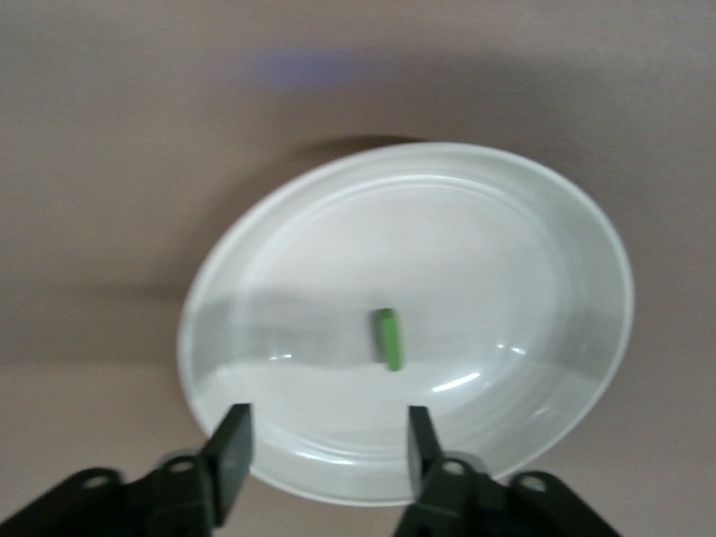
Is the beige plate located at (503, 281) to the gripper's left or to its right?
right
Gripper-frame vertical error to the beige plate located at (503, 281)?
up by 5.0cm
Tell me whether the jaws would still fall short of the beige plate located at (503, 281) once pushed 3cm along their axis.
yes
